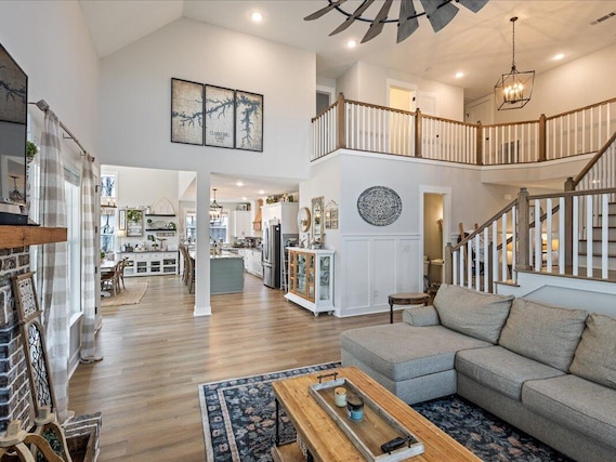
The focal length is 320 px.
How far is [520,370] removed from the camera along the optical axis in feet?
7.80

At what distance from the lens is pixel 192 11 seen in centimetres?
540

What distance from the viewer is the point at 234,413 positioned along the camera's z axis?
2530 mm

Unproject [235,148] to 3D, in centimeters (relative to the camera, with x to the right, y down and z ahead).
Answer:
(-136, -154, 588)

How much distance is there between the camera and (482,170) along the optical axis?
686 cm

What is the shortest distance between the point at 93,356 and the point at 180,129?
3755 mm

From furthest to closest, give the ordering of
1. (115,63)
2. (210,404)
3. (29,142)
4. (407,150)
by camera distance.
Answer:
(407,150) → (115,63) → (210,404) → (29,142)

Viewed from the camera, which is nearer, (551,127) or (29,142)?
(29,142)

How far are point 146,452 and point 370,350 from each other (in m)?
1.83

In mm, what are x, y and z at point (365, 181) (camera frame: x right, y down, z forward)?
(1021, -892, 5705)

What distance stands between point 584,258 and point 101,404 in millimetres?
5460

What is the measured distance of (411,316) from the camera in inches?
135

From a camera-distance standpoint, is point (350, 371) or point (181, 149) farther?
point (181, 149)

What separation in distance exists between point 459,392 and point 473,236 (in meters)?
2.03

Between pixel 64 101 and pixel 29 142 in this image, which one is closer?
pixel 29 142

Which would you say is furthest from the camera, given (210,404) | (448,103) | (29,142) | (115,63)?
(448,103)

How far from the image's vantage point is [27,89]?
1984mm

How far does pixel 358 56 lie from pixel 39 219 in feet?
22.2

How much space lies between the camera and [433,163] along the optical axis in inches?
249

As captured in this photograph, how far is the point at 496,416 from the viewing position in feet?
8.19

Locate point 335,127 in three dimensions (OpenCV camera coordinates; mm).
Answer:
(483, -1881, 5749)

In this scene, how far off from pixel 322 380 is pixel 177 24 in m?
6.21

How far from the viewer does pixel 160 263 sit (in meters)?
9.99
